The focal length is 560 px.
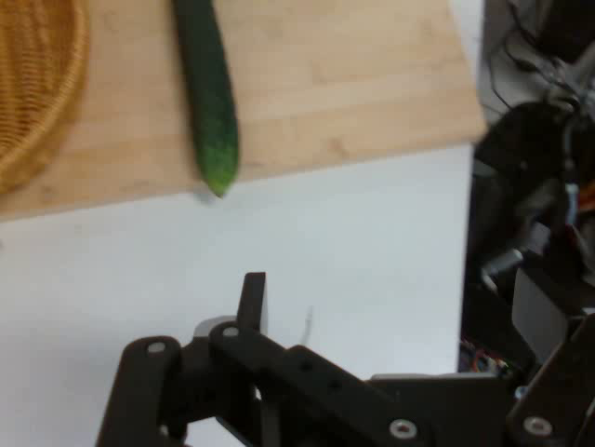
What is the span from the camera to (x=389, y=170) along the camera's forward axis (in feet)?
1.62

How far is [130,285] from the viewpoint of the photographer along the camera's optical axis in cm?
45.3

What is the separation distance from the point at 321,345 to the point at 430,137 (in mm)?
204

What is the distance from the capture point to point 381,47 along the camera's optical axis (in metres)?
0.51

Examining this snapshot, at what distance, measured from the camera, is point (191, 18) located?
1.543 feet

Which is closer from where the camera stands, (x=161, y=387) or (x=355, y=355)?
(x=161, y=387)

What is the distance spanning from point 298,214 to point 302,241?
0.02m

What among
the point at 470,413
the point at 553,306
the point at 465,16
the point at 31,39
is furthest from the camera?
the point at 465,16

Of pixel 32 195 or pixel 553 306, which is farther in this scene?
pixel 32 195

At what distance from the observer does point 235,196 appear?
47.7cm

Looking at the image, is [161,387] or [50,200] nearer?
[161,387]

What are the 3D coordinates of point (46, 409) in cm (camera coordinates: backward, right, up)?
(-42.6, -18.9, -14.0)

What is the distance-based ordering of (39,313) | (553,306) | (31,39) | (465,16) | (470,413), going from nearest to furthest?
(470,413), (553,306), (39,313), (31,39), (465,16)

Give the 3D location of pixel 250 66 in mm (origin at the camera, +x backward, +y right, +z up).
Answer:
(-496, -42, 138)

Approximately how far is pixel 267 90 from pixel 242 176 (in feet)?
0.26

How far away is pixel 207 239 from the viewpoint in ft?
1.53

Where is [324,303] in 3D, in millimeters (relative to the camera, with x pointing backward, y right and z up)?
(-461, 22, -66)

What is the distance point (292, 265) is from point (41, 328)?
201mm

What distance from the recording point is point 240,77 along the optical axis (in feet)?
1.61

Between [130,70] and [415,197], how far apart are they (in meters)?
0.27

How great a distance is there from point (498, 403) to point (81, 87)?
412 millimetres

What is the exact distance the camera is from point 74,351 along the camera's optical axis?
43.8cm

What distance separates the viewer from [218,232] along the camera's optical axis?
0.47 m
